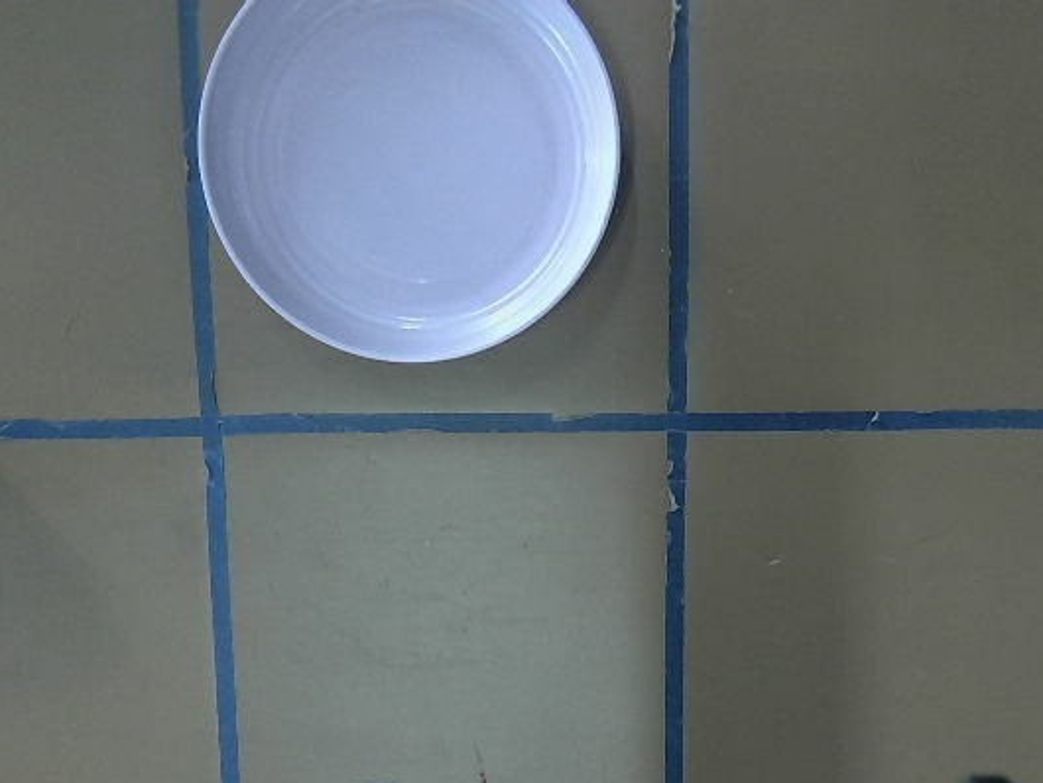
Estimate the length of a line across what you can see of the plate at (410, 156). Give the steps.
Real size ≈ 19.8 cm
Edges: (203, 180), (616, 180)
Size in pixels = 616 - 203 = 413 px
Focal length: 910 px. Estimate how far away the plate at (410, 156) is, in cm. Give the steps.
Distance = focal length × real size / size in pixels = 910 × 19.8 / 413 = 43.6 cm
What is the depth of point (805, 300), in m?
0.463
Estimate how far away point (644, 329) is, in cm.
46.6
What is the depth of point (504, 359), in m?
0.469
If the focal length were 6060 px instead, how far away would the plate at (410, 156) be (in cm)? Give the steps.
Distance = focal length × real size / size in pixels = 6060 × 19.8 / 413 = 290.5 cm
